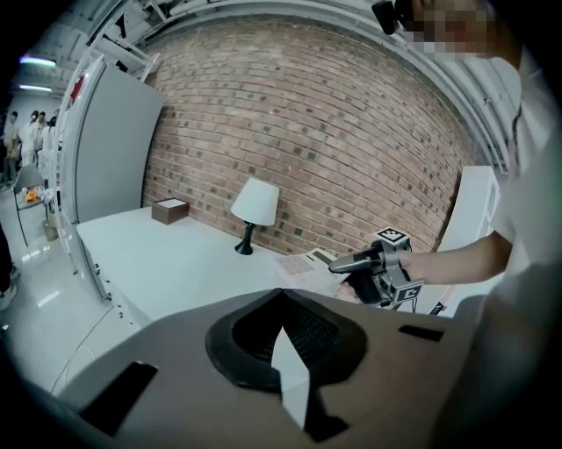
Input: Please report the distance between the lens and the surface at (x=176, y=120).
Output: 614 millimetres.
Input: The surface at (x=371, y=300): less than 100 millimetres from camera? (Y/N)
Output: N.
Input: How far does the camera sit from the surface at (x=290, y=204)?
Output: 716 millimetres.
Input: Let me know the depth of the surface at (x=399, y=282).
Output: 169 millimetres.
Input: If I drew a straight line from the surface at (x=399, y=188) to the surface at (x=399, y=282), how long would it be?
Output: 766 millimetres.
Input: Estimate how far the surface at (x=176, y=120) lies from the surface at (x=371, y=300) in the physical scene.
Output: 1291 millimetres.
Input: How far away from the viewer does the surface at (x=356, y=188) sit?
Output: 665 millimetres.
